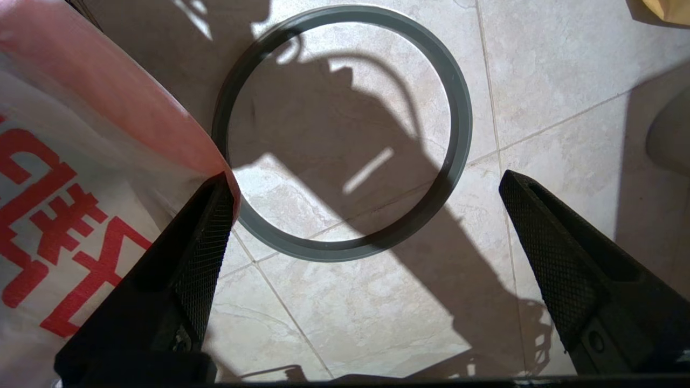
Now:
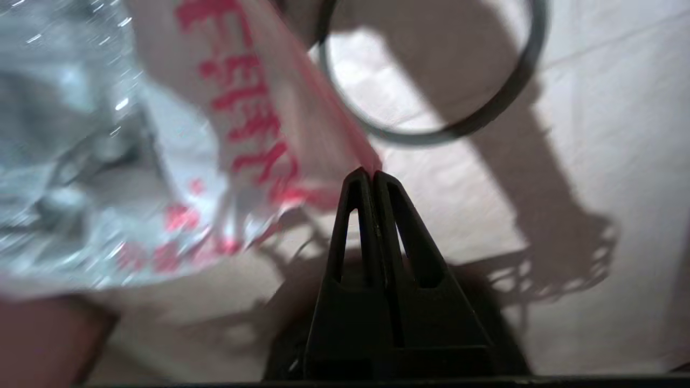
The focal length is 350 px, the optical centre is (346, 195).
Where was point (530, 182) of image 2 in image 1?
[467, 281]
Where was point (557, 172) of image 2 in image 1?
[492, 267]
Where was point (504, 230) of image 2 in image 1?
[446, 334]
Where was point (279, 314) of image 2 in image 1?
out of view
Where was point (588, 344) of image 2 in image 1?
out of view
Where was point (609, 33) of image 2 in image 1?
[523, 132]
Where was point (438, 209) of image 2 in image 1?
[374, 323]
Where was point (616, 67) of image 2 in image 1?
[533, 163]
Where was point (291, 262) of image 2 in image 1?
out of view
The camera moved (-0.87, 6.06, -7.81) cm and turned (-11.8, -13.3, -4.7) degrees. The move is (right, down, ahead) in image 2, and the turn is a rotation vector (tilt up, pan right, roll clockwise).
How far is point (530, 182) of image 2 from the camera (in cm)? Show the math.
In image 1: (467, 281)
Lens distortion: small
Without the rotation = (467, 281) rotated by (11.8, 13.3, 4.7) degrees = (556, 226)
Parallax in y = 226 - 182 = 44 px
Pixels from centre = 226 - 195 = 31 px
Depth = (focal length * move down - pixels from centre * move ahead) / parallax = (350 * 6.06 - 31 * (-7.81)) / 44 = (2121 - (-242.11)) / 44 = 2363.11 / 44 = 53.7 cm
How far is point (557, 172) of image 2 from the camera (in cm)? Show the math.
In image 1: (492, 267)
Lens distortion: small
Without the rotation = (492, 267) rotated by (11.8, 13.3, 4.7) degrees = (590, 215)
Parallax in y = 215 - 172 = 43 px
Pixels from centre = 215 - 195 = 20 px
Depth = (focal length * move down - pixels from centre * move ahead) / parallax = (350 * 6.06 - 20 * (-7.81)) / 43 = (2121 - (-156.2)) / 43 = 2277.2 / 43 = 53.0 cm
